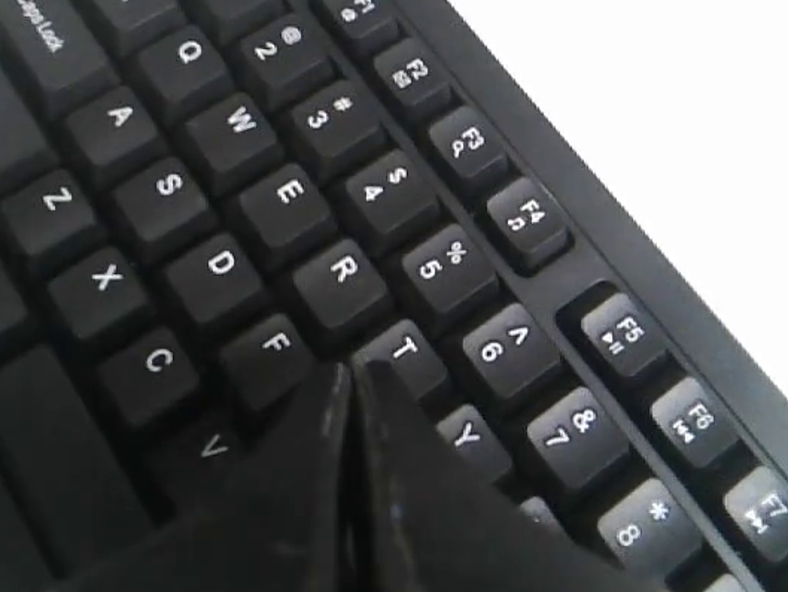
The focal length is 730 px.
Using the gripper's own axes, the move from the fingertips to the keyboard at x=195, y=158 is 3 centimetres left, 4 centimetres up and 4 centimetres forward.
